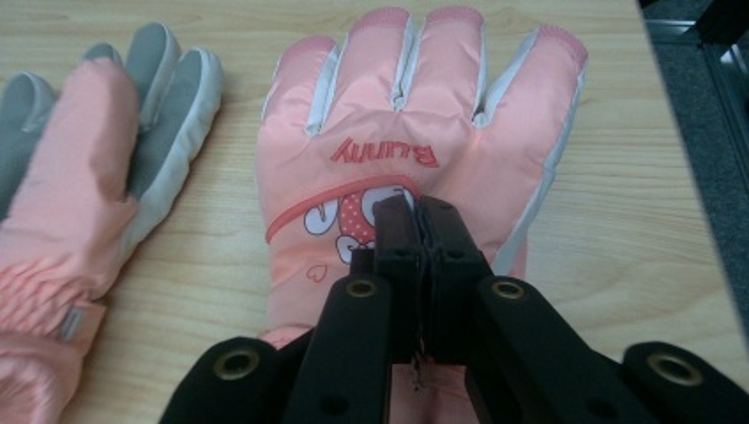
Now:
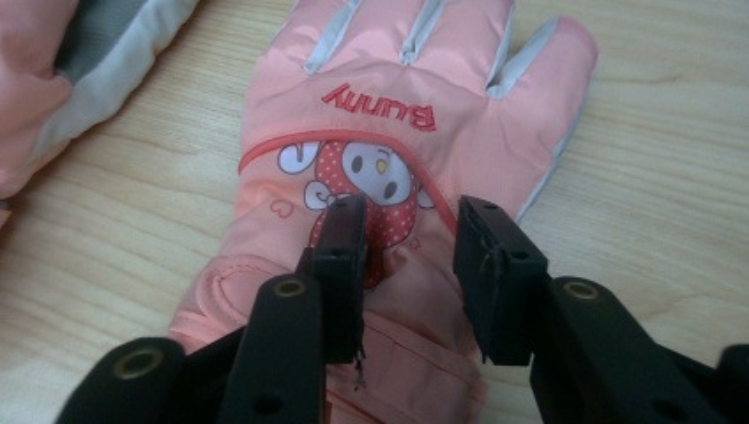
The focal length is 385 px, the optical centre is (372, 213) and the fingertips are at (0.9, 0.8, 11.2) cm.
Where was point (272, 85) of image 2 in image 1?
[281, 155]
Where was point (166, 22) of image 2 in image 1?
[195, 139]
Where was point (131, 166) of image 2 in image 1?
[186, 254]
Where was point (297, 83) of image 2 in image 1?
[303, 148]
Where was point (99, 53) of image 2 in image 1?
[152, 173]
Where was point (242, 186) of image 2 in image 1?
[276, 254]
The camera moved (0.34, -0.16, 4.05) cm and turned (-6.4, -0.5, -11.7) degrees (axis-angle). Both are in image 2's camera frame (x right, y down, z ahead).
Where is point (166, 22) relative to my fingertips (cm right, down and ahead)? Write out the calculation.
In image 1: (195, 139)
Lens distortion: small
Corrected for the turn = (195, 139) rotated by (6.4, 0.5, 11.7) degrees = (217, 58)
Parallax in x = 217 - 166 = 51 px
Pixels from centre = 217 - 372 = -155 px
Depth = (focal length * move right - pixels from centre * move ahead) / parallax = (385 * 0.34 - (-155) * 4.05) / 51 = (130.9 - (-627.75)) / 51 = 758.65 / 51 = 14.9 cm
Right of the camera ~ -8.1 cm
Down from the camera ~ -7.5 cm
Offset = (right, down, depth) - fingertips = (-8.1, -7.5, 14.9) - (0.9, 0.8, 11.2) = (-9.0, -8.3, 3.7) cm
If I closed now, would that point be between the fingertips? no
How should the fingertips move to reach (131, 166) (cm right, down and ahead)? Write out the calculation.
In image 1: (186, 254)
Lens distortion: small
Corrected for the turn = (186, 254) rotated by (6.4, 0.5, 11.7) degrees = (190, 173)
Parallax in x = 190 - 131 = 59 px
Pixels from centre = 190 - 372 = -182 px
Depth = (focal length * move right - pixels from centre * move ahead) / parallax = (385 * 0.34 - (-182) * 4.05) / 59 = (130.9 - (-737.1)) / 59 = 868 / 59 = 14.7 cm
Right of the camera = (x - centre x) * depth / focal length = (131 - 372) * 14.7 / 385 = -9.2 cm
Down from the camera = (y - centre y) * depth / focal length = (166 - 213) * 14.7 / 385 = -1.8 cm
Offset = (right, down, depth) - fingertips = (-9.2, -1.8, 14.7) - (0.9, 0.8, 11.2) = (-10.1, -2.6, 3.5) cm
If I closed now, would that point be between the fingertips? no
